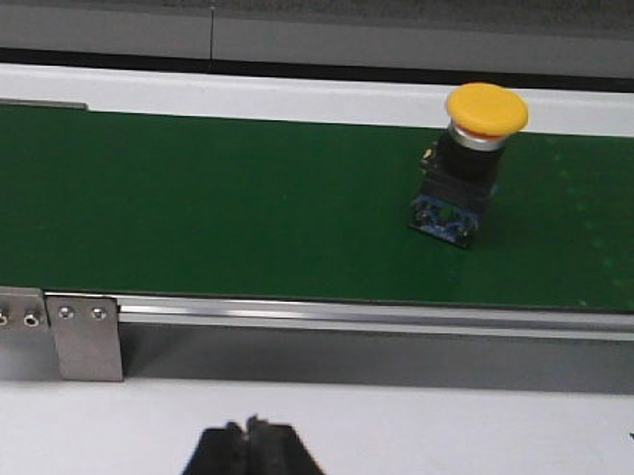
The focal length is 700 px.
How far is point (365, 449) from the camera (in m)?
0.373
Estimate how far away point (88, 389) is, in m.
0.385
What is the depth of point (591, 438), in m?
0.387
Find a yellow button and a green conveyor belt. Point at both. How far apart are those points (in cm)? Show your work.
Yellow button: pixel (491, 110), depth ~ 33.4 cm
Green conveyor belt: pixel (49, 199), depth ~ 38.1 cm
Difference in the image plane ~ 22.5 cm
Depth difference = 38.1 - 33.4 = 4.7 cm
Distance = sqrt(difference in the image plane**2 + depth difference**2) = sqrt(22.5**2 + 4.7**2) = 23.0 cm
